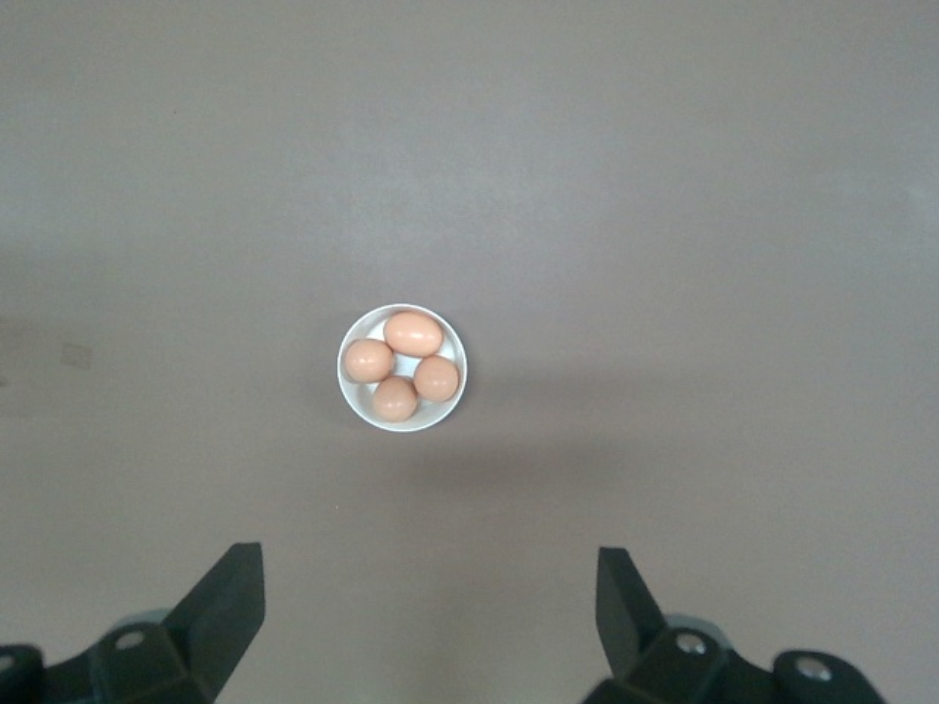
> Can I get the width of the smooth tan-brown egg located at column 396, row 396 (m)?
0.041 m
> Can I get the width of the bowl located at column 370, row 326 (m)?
0.120 m
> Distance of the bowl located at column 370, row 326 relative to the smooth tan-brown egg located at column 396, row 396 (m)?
0.074 m
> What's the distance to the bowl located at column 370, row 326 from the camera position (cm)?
54.5 cm
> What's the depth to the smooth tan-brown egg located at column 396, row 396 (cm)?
52.6 cm
